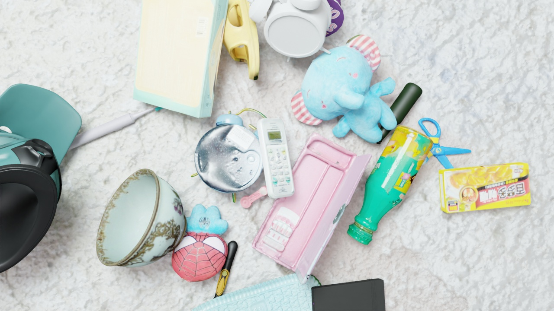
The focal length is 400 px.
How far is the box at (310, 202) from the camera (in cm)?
65.6
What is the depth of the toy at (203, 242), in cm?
67.7
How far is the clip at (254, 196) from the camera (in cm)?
70.5
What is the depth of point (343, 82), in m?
0.614
